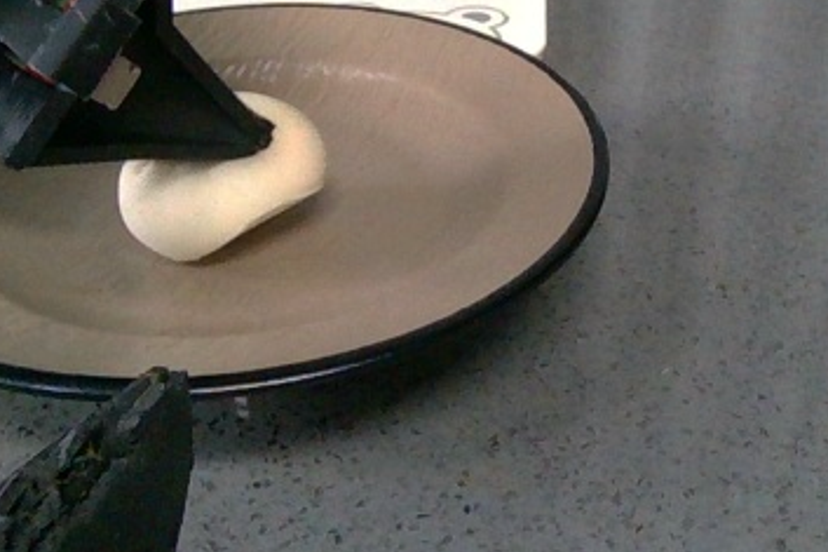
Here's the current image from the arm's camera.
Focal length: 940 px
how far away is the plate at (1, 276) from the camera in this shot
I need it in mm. ~255 millimetres
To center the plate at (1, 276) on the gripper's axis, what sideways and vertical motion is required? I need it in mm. 138 millimetres to the left / 79 millimetres down
